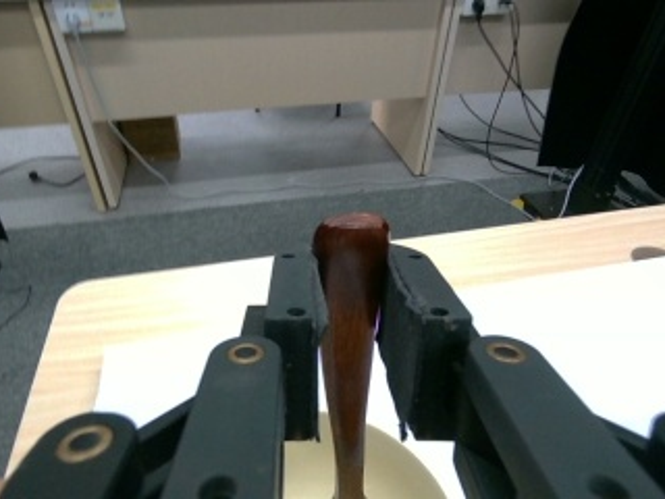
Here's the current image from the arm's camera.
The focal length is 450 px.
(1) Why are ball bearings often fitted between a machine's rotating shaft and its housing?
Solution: They reduce friction so that the shaft can turn smoothly.
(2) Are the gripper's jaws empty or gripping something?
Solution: Gripping something
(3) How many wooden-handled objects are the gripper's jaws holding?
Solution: The jaws are holding one wooden-handled object.
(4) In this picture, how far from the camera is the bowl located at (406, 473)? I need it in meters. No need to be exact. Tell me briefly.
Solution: Seen from the camera, the bowl located at (406, 473) lies at a depth of 0.2 m.
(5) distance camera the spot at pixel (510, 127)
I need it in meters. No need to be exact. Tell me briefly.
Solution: Along the camera's viewing axis, the spot at pixel (510, 127) is 2.2 m out.
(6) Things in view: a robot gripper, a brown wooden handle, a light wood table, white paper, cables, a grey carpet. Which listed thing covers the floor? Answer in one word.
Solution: Carpet
